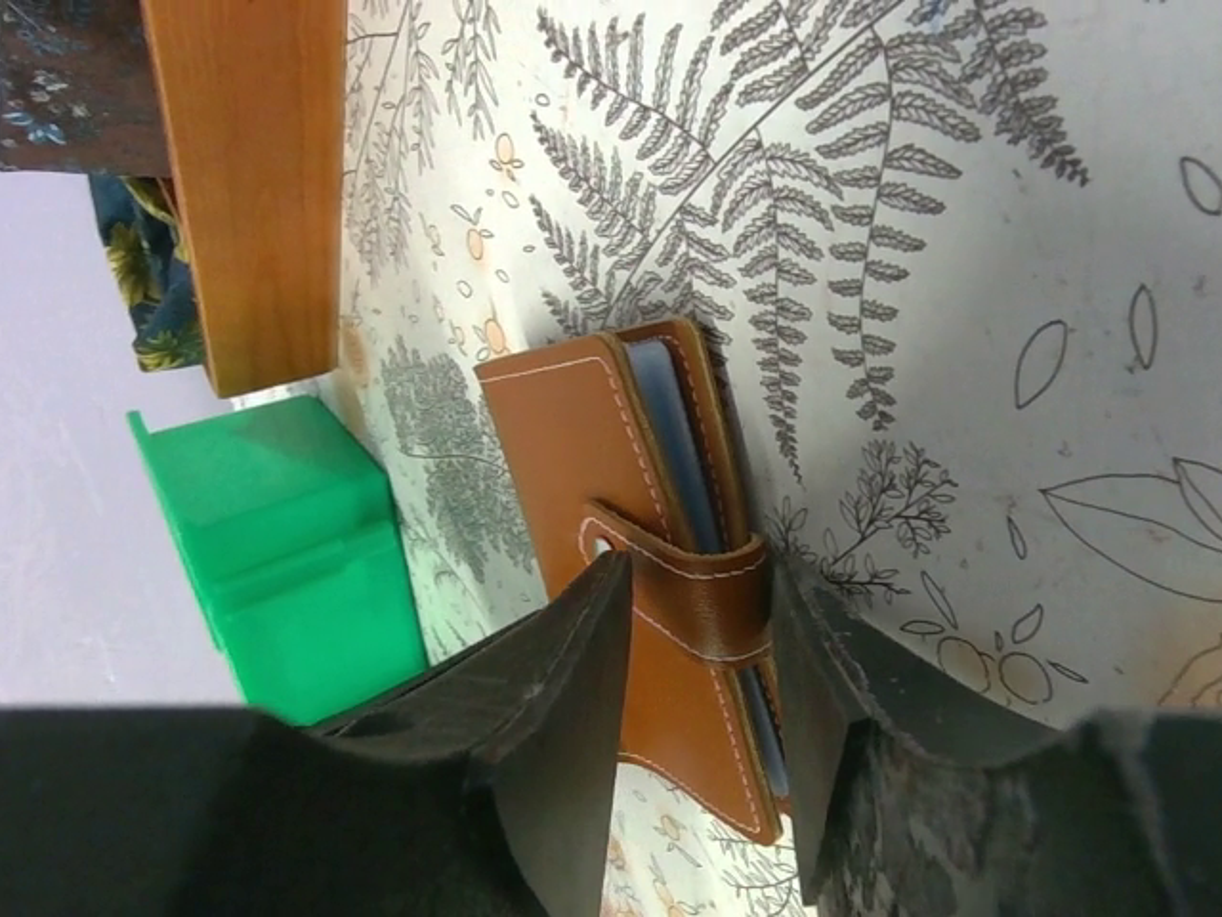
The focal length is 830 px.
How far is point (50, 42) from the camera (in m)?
0.208
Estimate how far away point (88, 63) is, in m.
0.215
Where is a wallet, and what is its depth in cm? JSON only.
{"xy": [606, 400], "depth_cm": 14.7}
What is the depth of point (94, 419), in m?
0.642
